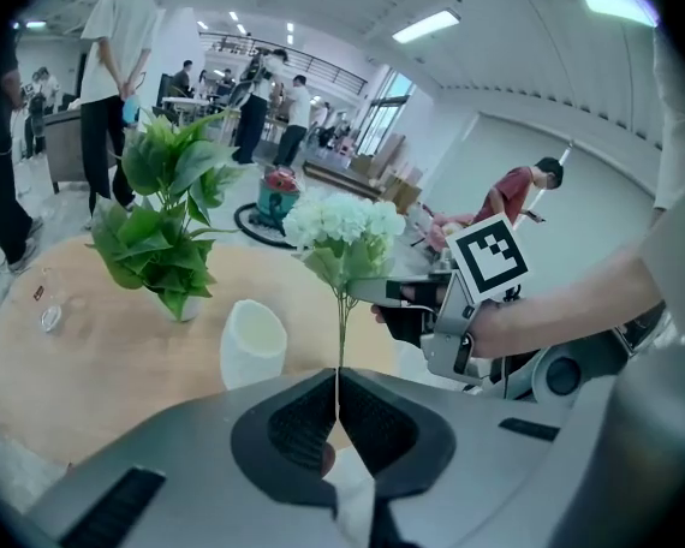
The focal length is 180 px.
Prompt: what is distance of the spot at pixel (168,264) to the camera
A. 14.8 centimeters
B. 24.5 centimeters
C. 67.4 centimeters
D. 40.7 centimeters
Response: A. 14.8 centimeters

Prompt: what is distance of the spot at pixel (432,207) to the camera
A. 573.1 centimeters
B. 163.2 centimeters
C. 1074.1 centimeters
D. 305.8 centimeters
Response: D. 305.8 centimeters

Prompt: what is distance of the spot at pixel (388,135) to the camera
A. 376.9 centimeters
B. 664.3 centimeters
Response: A. 376.9 centimeters

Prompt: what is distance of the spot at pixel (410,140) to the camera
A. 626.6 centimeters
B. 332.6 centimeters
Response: B. 332.6 centimeters

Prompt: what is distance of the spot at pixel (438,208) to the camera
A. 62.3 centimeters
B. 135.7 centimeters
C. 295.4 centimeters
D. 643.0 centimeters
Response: C. 295.4 centimeters

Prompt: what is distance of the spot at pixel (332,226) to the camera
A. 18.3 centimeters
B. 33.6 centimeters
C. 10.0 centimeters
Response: A. 18.3 centimeters

